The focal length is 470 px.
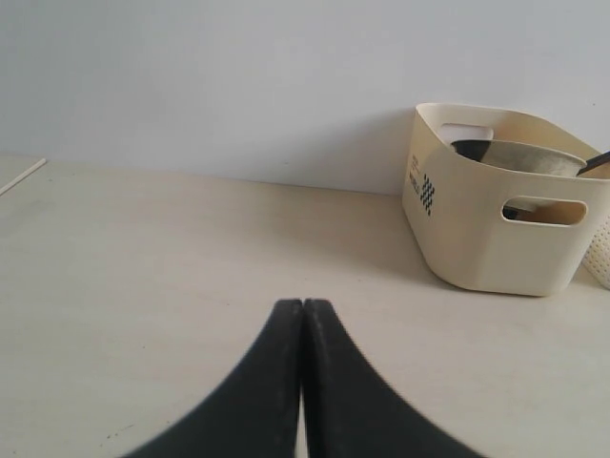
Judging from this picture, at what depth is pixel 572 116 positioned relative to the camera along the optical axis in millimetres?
622

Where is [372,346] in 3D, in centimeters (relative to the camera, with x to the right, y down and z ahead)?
(6.0, 12.0, 40.8)

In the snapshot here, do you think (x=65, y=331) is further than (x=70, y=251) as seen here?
No

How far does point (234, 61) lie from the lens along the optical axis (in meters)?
0.592

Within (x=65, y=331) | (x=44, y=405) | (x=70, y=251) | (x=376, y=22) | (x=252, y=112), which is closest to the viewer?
(x=44, y=405)

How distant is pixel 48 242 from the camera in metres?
0.496

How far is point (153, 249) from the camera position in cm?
50.5

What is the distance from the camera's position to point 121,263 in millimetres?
477

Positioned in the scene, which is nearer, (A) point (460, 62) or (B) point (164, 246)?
(B) point (164, 246)

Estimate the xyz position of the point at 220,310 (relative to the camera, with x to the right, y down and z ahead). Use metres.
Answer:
(-0.076, 0.094, 0.429)

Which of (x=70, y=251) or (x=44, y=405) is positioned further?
(x=70, y=251)

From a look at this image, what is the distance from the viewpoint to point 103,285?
44.4 centimetres

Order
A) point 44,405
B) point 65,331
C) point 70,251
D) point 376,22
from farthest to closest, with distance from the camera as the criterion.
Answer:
point 376,22 > point 70,251 > point 65,331 > point 44,405

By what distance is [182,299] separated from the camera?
43.7 centimetres

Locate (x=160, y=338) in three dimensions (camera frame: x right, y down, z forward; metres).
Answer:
(-0.119, 0.108, 0.392)

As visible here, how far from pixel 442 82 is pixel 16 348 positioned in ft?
1.756

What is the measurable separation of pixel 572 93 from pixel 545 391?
1.308 feet

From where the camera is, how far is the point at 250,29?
22.48 inches

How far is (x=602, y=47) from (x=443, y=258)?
0.338 m

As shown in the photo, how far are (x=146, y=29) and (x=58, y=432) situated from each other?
1.479 feet

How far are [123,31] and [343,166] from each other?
330 millimetres

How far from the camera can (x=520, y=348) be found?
0.426 meters

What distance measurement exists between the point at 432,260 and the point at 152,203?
13.64 inches
